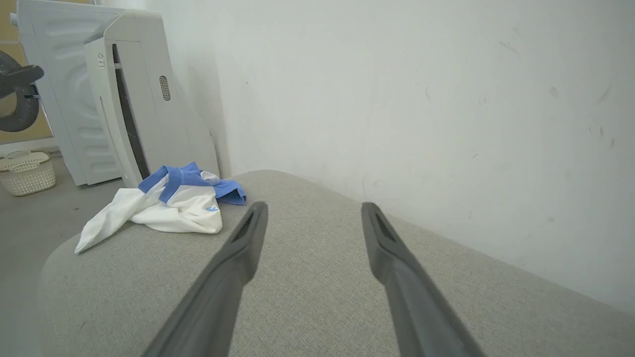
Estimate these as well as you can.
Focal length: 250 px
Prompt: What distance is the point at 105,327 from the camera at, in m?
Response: 0.267 m

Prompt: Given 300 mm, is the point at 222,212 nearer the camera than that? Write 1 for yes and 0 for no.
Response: 0

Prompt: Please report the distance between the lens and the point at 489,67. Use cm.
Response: 42.1 cm

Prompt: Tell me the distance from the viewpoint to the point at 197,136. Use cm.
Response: 109.0 cm

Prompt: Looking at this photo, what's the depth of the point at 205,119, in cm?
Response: 121.3 cm

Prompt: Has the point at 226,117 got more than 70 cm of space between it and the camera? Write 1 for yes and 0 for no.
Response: 1

